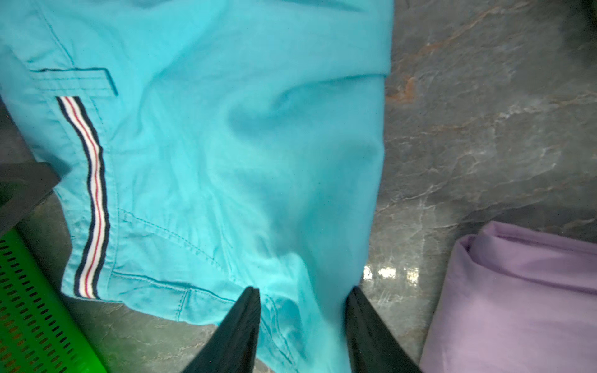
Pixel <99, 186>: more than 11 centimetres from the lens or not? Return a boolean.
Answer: true
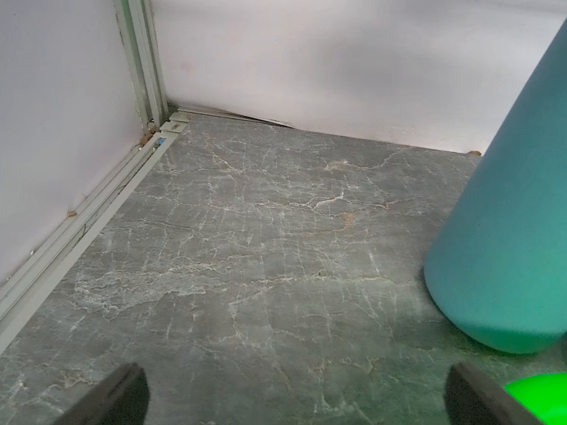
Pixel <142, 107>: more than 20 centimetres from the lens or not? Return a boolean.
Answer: true
